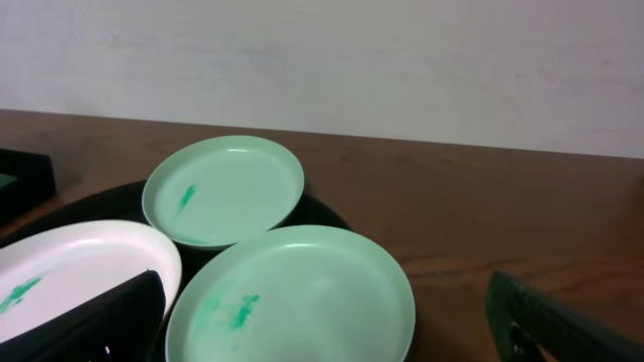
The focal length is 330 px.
the white plate at (63, 265) depth along approach from fingertips: 16.8 cm
depth reading for the black tray at (113, 204): 38.0 cm
the black tray at (113, 204) left-right relation to gripper: Left
the white plate at (63, 265) left-right offset relative to the gripper: Left: 24.0 cm
